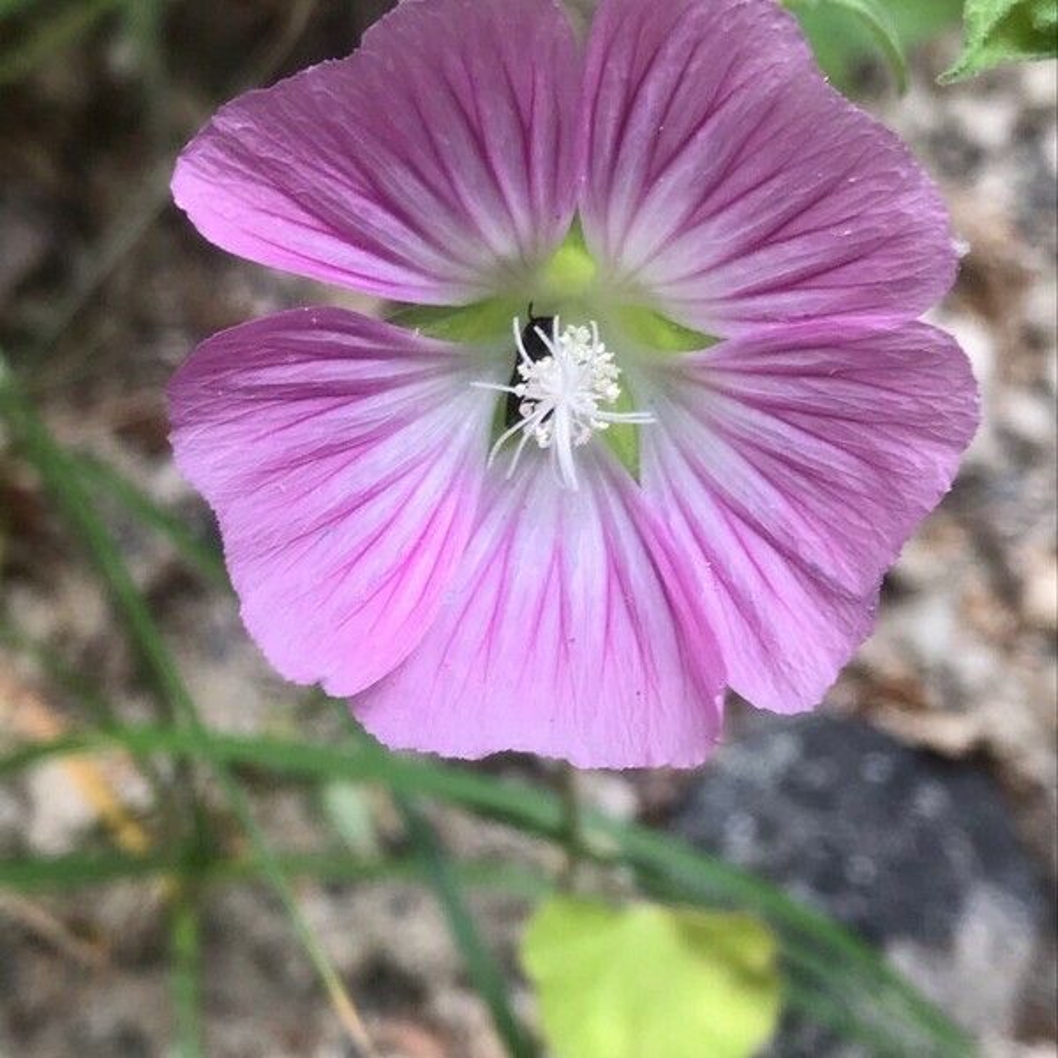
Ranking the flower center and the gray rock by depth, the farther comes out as the gray rock.
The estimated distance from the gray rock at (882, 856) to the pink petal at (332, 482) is 8.4 cm.
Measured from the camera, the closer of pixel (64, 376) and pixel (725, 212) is pixel (725, 212).
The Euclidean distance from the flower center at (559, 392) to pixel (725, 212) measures 1.6 cm.
